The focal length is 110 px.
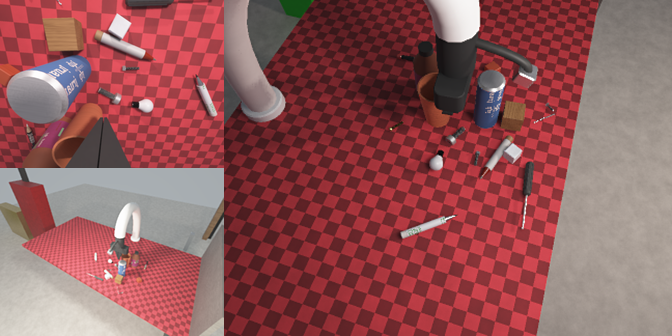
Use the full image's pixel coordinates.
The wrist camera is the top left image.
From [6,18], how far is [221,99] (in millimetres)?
451

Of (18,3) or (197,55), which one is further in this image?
(197,55)

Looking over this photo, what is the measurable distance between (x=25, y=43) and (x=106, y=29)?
15.2 centimetres

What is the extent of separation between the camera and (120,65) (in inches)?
8.64

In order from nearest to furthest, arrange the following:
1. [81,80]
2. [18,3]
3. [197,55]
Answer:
[81,80] < [18,3] < [197,55]

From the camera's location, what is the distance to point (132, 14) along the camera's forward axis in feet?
0.624

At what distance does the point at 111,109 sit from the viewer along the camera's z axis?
0.254 meters

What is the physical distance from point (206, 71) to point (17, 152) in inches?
19.43

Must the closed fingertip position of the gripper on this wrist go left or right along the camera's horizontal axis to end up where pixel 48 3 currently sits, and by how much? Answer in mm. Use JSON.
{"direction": "left", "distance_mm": 94}

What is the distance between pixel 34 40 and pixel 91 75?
11.9 cm

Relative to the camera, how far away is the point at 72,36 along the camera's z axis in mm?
161

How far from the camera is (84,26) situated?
196mm

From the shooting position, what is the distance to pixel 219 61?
0.717ft

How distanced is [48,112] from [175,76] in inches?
9.10

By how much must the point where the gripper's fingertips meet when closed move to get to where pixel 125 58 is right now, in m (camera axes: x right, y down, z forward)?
(0.038, -0.100, 0.056)

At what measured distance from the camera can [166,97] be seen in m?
0.245

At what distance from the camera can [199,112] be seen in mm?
259

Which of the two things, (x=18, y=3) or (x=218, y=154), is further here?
(x=218, y=154)

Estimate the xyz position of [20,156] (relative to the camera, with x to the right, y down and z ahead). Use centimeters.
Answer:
(-24.8, 19.7, 30.2)

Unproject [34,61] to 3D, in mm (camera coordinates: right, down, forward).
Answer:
(-150, -43, 216)

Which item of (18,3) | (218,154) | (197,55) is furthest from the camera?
(218,154)

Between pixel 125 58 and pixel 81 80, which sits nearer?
pixel 81 80

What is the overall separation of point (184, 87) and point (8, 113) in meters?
0.395

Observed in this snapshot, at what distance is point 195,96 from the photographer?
24.4cm

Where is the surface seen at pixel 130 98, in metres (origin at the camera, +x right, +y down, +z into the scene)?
(0.041, 0.031, 0.245)

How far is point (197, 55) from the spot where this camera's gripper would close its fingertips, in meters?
0.213

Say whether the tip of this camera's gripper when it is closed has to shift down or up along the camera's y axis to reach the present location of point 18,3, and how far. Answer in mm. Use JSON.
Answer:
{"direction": "up", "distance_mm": 184}
